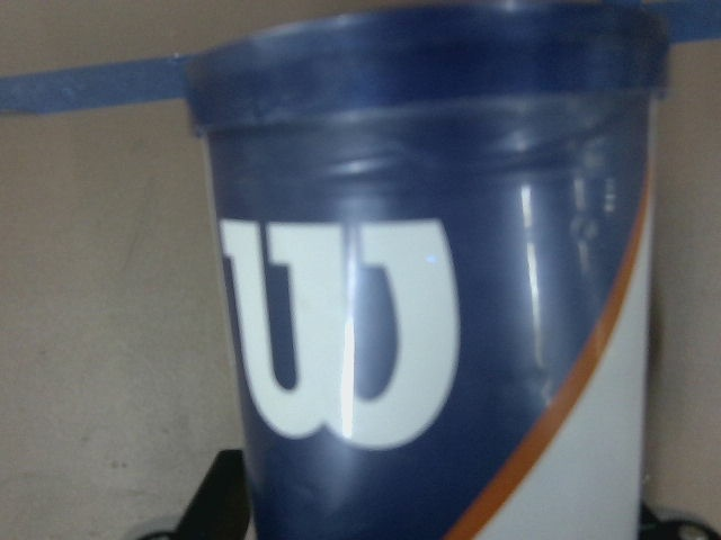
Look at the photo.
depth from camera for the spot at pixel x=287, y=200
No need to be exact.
10 cm
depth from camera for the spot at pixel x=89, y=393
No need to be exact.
14 cm
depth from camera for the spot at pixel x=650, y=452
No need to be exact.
15 cm
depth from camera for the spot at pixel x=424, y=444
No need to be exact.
10 cm
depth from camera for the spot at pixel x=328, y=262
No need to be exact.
10 cm
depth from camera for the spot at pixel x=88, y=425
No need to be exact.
15 cm
